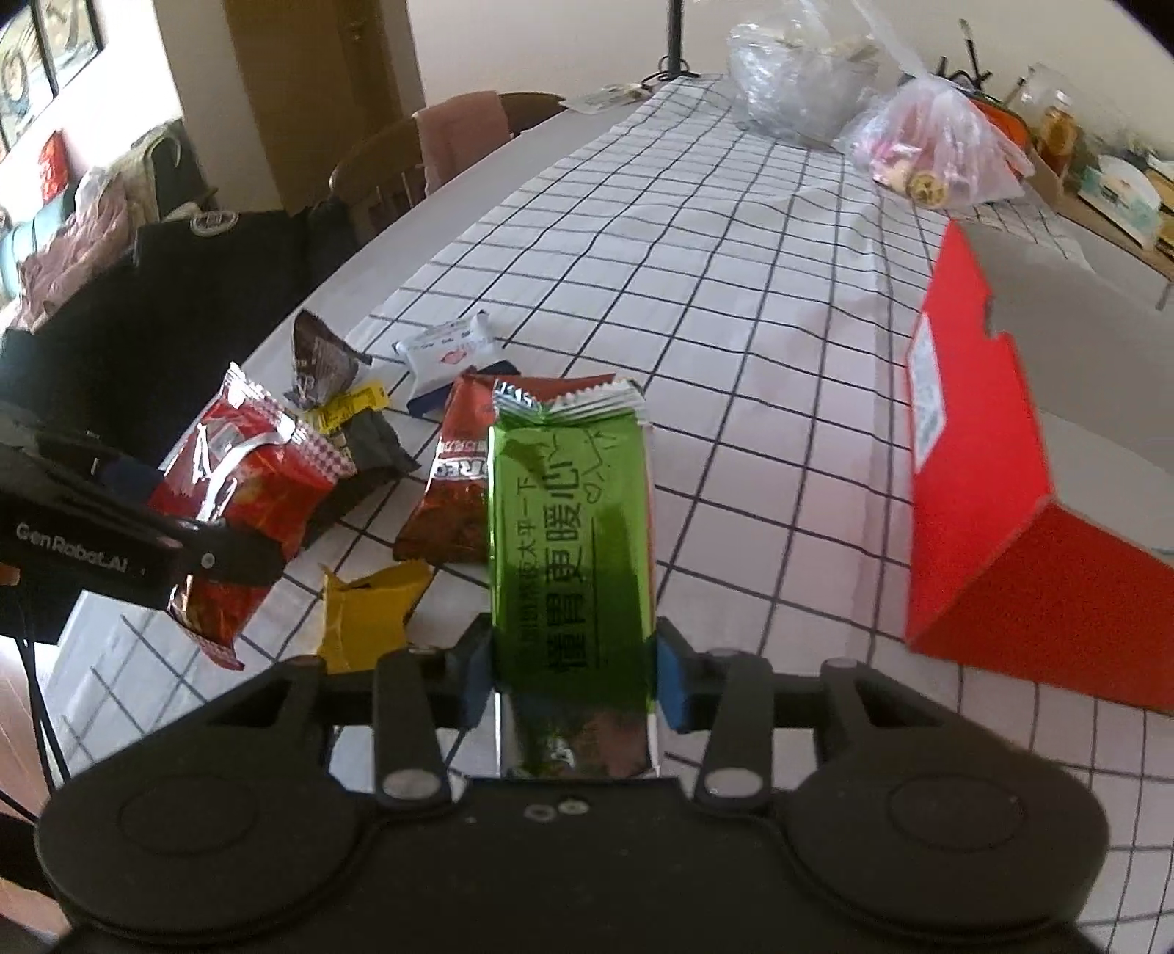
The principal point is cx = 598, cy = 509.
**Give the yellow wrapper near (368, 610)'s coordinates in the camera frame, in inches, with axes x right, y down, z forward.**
(-3.2, 1.7, 7.9)

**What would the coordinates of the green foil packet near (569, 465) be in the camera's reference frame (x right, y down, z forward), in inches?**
(-0.1, -0.3, 5.3)

